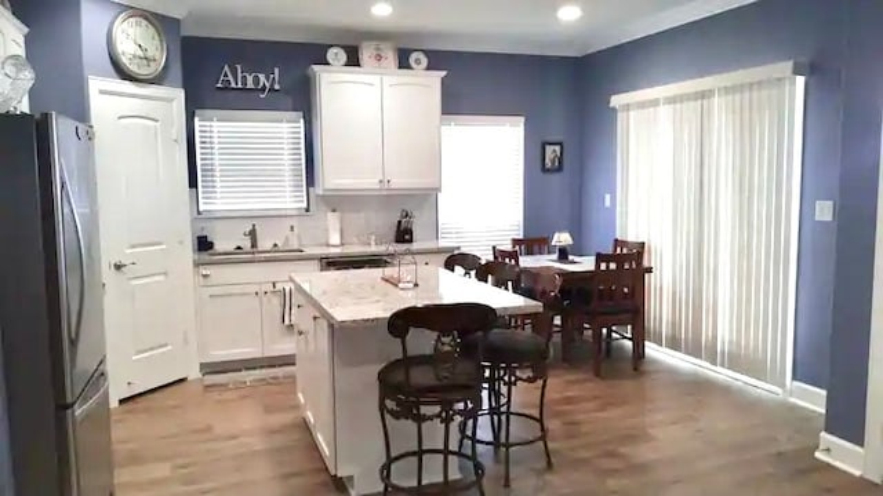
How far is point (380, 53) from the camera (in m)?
5.62
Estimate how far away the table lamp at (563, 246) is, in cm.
555.1
